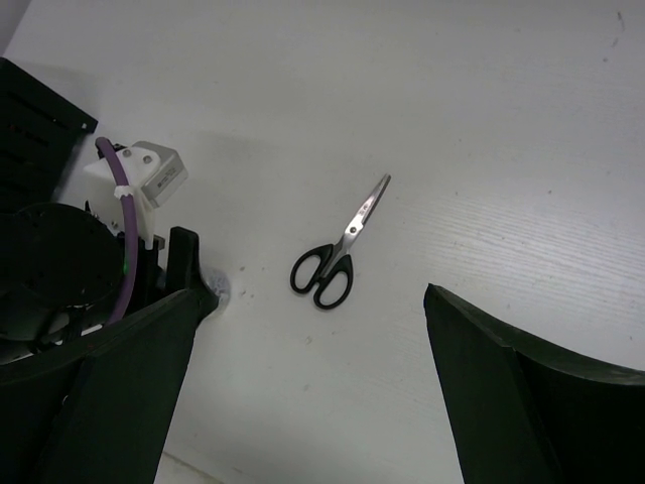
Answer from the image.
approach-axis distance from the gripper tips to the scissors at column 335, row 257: 0.175 m
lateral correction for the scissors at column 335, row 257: right
